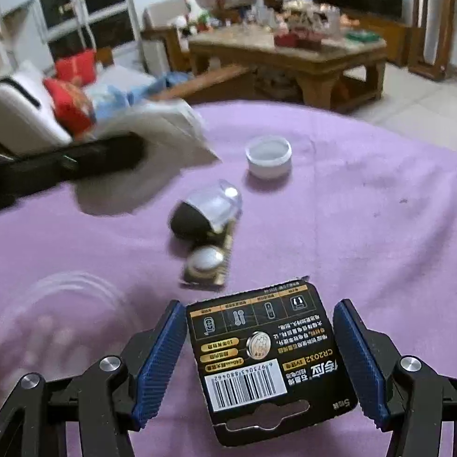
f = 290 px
the spot where the white round cup at pixel [268, 156] is: what camera-relative move (left/right, up/down, forward/back) gets the dark lid at pixel [190, 221] there? (in cm) Count right and up and forward as positive. Answer in JSON. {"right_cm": 5.5, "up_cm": 5.8, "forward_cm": 4.8}
in the frame, does the black battery card at pixel [265, 360] sit left or right of the dark lid at pixel [190, 221]? Answer in JSON. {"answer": "right"}
Is the white round cup at pixel [268, 156] down or up from the small gold blister pack at pixel [208, 264], going by the image? Answer in JSON. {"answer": "up"}
With respect to the picture, does the small gold blister pack at pixel [208, 264] head down or up to reach the black battery card at pixel [265, 360]? Answer in JSON. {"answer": "down"}
Does the white round cup at pixel [268, 156] measure over 2cm across? Answer in JSON. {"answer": true}
With the camera as the reference point, is the white round cup at pixel [268, 156] farther or closer than the black battery card at pixel [265, 360]? Answer in JSON. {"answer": "farther"}
